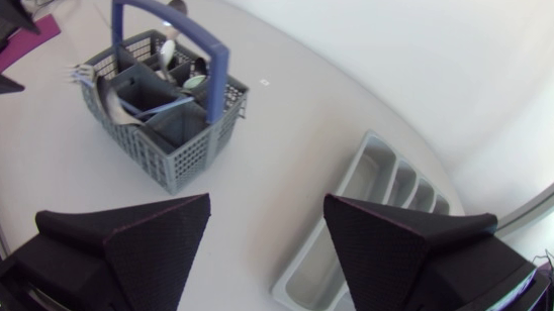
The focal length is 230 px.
- What's farther from the viewpoint: the spot at pixel (401, 0) or the spot at pixel (437, 166)?
- the spot at pixel (437, 166)
- how much deeper in the frame is the organizer at (380, 188) than the basket at (174, 121)
- 12.8 cm
- Would you say the spot at pixel (135, 115) lies more than 11 cm from where the camera is? Yes or no?
- yes
- I wonder if the spot at pixel (398, 18) is further away from the camera than the spot at pixel (381, 227). Yes or no?
- yes
- Please tell me the depth of the spot at pixel (424, 13) as seen from the camera.
- 42.2 cm
- Camera-to-spot at pixel (430, 170) range?
- 55.1 cm
- I need the actual distance from the basket at (174, 121) to the organizer at (380, 188), not the on-screen one.
- 36.4 cm
